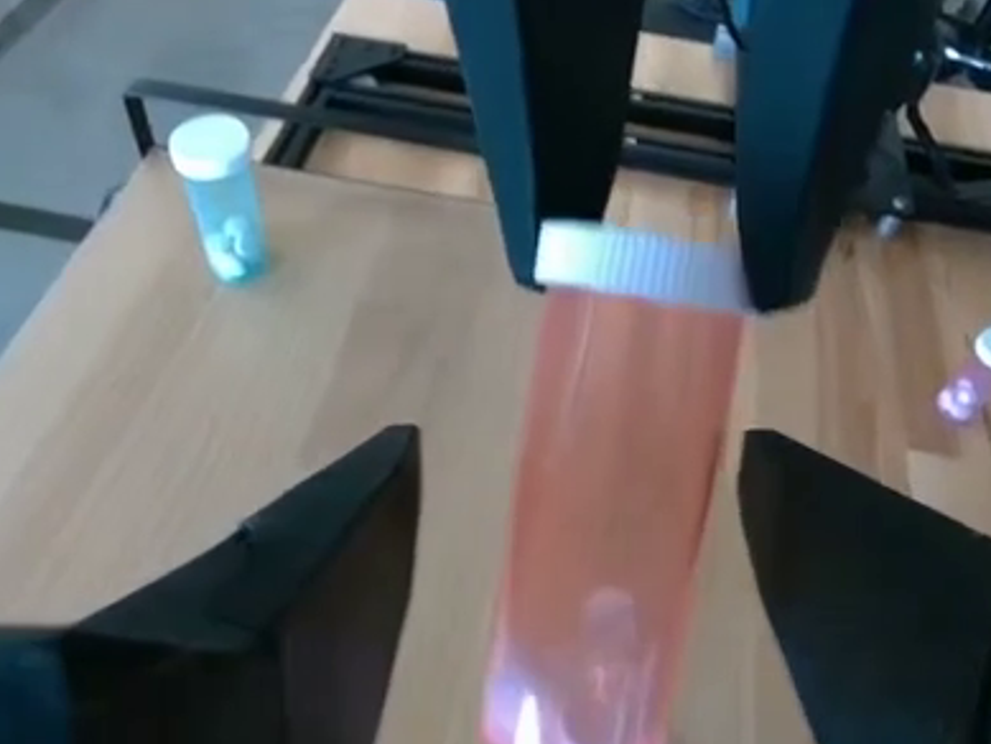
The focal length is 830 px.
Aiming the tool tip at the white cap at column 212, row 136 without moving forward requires 0.117 m to the left and 0.020 m up.
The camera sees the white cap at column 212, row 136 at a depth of 0.284 m.
